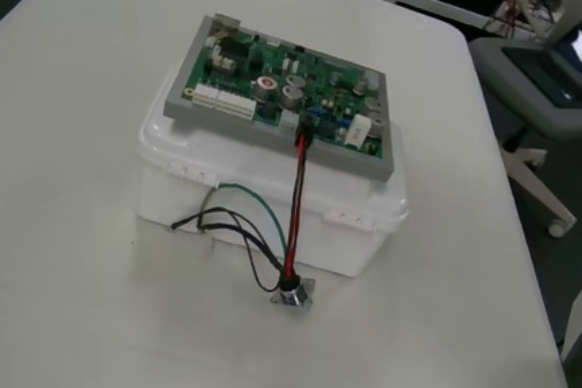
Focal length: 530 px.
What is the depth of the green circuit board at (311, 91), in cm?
48.5
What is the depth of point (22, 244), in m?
0.478
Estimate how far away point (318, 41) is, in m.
0.904
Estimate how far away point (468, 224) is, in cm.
69.1
